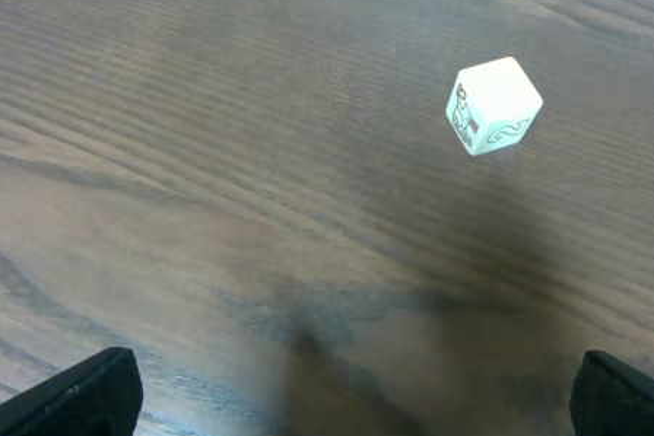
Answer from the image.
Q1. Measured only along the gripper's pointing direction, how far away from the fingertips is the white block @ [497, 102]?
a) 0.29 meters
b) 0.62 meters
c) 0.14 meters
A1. c)

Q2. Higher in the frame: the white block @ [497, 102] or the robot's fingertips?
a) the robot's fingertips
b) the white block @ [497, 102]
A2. b)

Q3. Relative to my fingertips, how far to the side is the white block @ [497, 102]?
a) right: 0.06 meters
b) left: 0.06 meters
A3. a)

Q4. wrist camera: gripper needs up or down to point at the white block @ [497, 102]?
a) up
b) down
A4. a)

